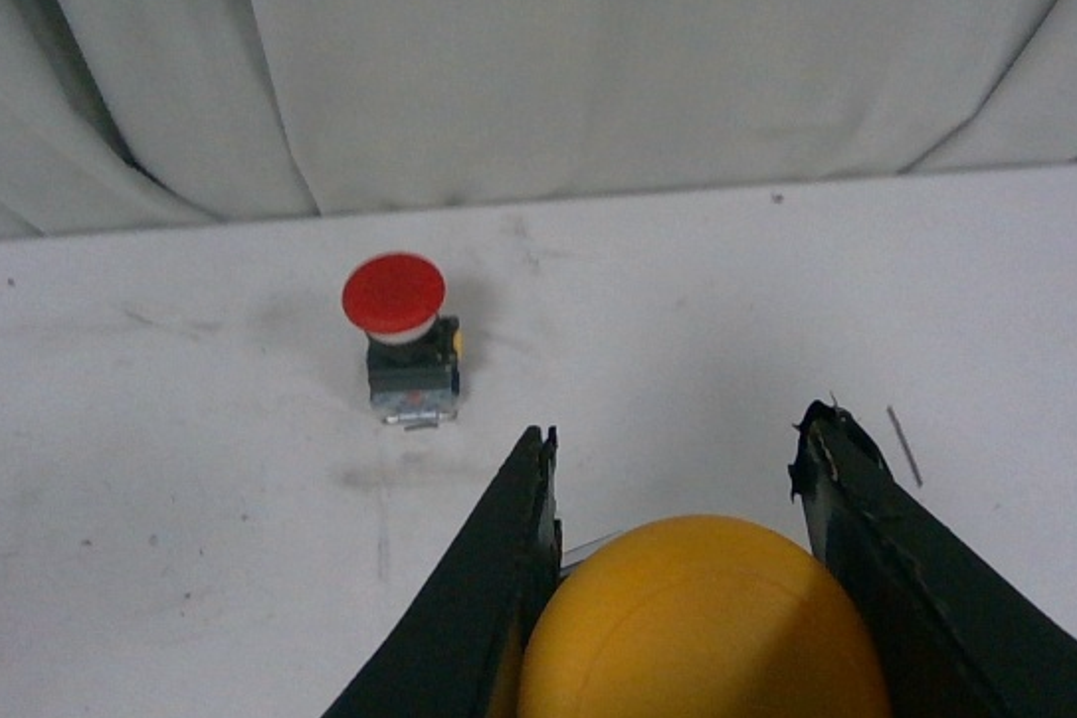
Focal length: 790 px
In reality, the red-capped button is 3.8cm wide.
